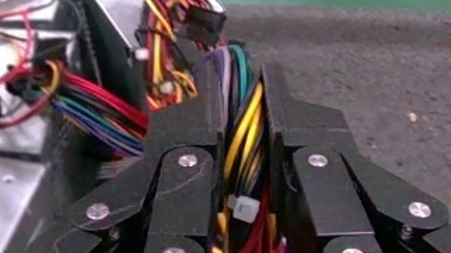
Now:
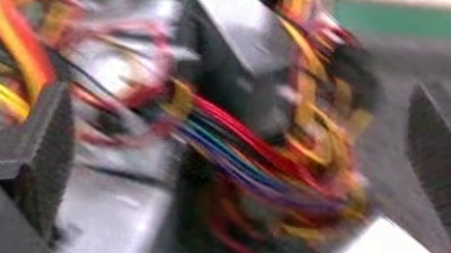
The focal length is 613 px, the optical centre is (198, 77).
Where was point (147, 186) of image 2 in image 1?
[29, 162]
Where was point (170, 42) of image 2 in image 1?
[47, 26]
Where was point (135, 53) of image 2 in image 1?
[17, 40]
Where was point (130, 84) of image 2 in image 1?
[11, 69]
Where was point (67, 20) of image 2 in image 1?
out of view
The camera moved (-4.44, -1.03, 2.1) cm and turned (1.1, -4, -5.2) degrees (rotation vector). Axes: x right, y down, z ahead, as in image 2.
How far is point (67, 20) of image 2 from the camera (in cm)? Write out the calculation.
Match in image 1: out of view, so can't triangulate
Estimated depth ≈ 33.5 cm
